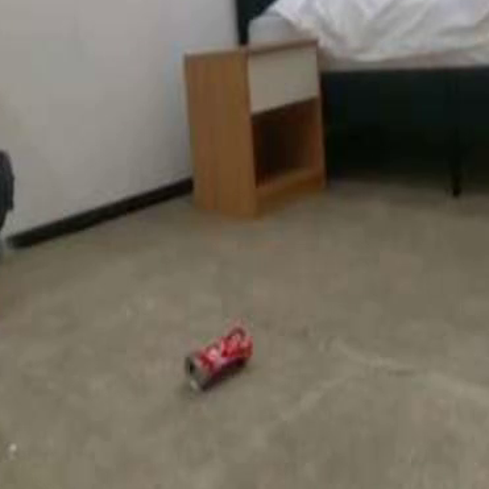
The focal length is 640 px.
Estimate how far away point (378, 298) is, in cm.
151.2
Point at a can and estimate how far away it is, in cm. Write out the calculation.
Position in the image: (223, 357)
Edge pixels: (188, 378), (251, 339)
Span in the image = √((251 − 188)² + (378 − 339)²) = 74 px
True span ≈ 14.1 cm
Depth = focal length × true span ÷ span in the image = 640 × 14.1 ÷ 74 = 121.9 cm
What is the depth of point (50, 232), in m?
2.314
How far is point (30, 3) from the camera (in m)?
2.248
